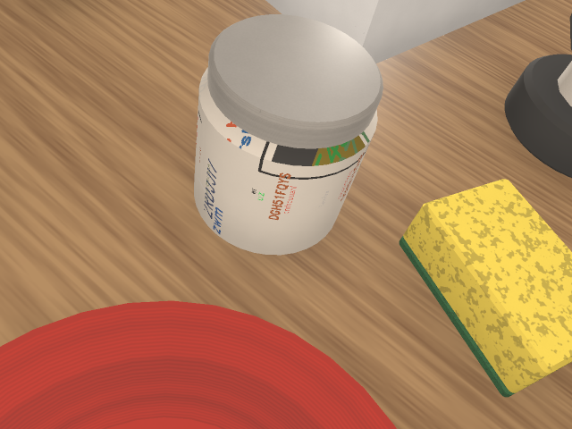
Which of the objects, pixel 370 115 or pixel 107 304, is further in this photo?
pixel 107 304

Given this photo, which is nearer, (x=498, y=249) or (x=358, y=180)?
(x=498, y=249)

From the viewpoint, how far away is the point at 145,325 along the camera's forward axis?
8.58 inches

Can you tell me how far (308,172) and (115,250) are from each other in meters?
0.112

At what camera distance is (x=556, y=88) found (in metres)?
0.357

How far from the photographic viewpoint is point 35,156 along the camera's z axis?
28.1 centimetres

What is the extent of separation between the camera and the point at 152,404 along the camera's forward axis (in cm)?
20.8

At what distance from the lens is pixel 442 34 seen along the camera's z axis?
17.30 inches

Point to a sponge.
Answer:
(498, 281)

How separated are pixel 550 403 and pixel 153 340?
19.6 centimetres

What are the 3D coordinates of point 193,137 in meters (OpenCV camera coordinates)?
(-0.058, -0.049, 0.312)

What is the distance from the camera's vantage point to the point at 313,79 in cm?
21.2

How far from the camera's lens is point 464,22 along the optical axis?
0.452 meters

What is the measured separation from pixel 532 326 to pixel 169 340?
164mm

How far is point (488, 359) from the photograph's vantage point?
24.6 cm

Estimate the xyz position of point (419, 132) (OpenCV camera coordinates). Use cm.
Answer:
(9.6, -5.9, 35.4)

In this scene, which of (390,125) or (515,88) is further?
(515,88)

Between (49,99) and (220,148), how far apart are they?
6.15 inches
